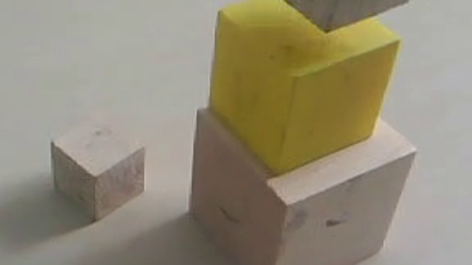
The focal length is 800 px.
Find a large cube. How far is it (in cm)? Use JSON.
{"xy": [300, 206], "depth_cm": 38.0}
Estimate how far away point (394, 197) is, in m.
0.420
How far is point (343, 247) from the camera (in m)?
0.429
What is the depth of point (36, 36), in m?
0.602
